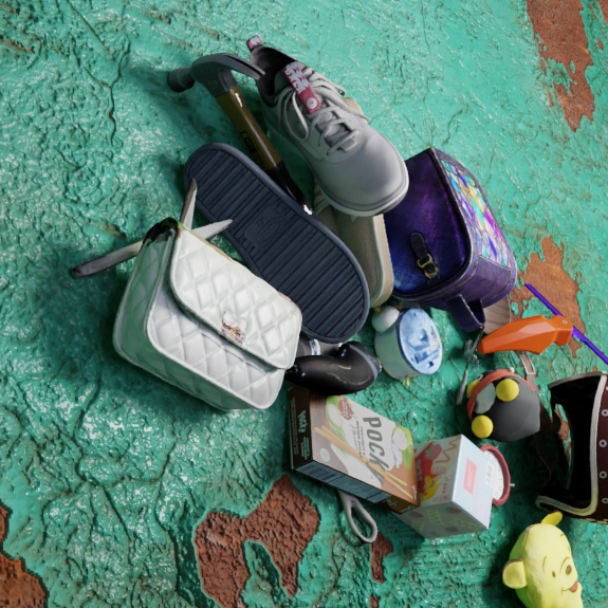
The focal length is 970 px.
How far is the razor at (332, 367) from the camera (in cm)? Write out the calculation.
Opposite edges: (285, 380), (371, 354)
Real size across the line of sight: about 9.8 cm
Size in the image = sqrt((371 - 285)^2 + (380 - 354)^2) = 90 px
Depth = focal length * real size / size in the image = 970 * 9.8 / 90 = 105.6 cm
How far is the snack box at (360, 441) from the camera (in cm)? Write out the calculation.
Opposite edges: (287, 420), (416, 474)
Real size across the line of sight: about 16.0 cm
Size in the image = sqrt((416 - 287)^2 + (474 - 420)^2) = 140 px
Depth = focal length * real size / size in the image = 970 * 16.0 / 140 = 110.9 cm
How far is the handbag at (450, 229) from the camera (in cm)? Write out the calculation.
Opposite edges: (459, 161), (460, 330)
Real size across the line of sight: about 21.8 cm
Size in the image = sqrt((460 - 459)^2 + (330 - 161)^2) = 169 px
Depth = focal length * real size / size in the image = 970 * 21.8 / 169 = 125.1 cm
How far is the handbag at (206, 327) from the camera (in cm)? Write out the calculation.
Opposite edges: (130, 274), (293, 361)
Real size across the line of sight: about 18.3 cm
Size in the image = sqrt((293 - 130)^2 + (361 - 274)^2) = 185 px
Depth = focal length * real size / size in the image = 970 * 18.3 / 185 = 96.0 cm
